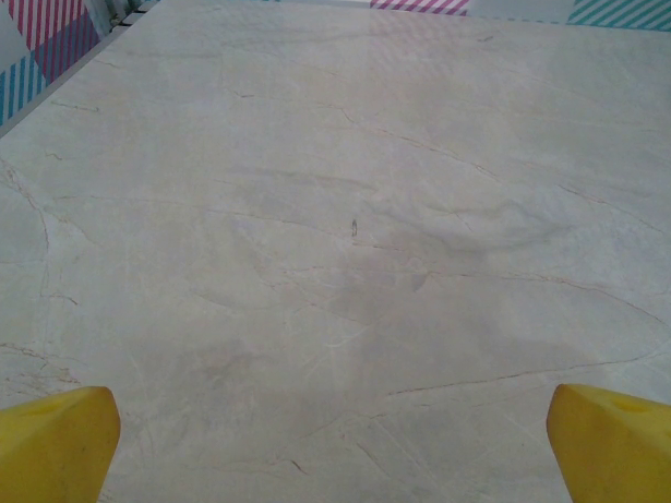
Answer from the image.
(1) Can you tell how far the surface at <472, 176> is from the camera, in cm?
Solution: 23.1 centimetres.
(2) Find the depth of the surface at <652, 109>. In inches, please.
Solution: 10.7 inches.
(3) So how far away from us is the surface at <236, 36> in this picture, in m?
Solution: 0.339 metres.
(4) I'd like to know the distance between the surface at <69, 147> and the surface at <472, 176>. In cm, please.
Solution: 23.3 centimetres.
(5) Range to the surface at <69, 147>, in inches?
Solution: 9.8 inches.
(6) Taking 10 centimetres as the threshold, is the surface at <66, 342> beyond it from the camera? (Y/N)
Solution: Y.
